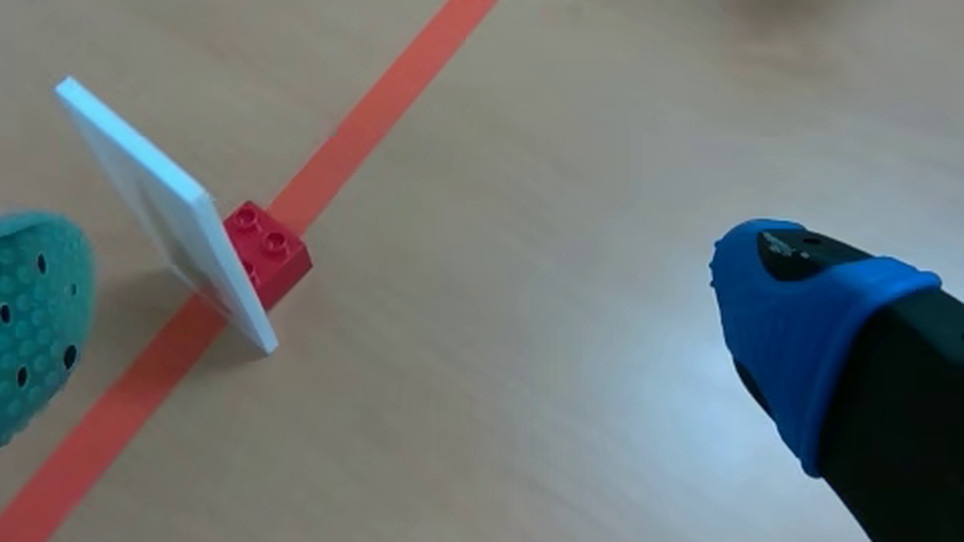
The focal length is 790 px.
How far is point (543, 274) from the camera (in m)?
0.32
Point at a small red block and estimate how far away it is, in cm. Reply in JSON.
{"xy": [272, 251], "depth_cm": 30.0}
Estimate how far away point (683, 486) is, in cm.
28.4
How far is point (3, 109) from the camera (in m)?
0.36
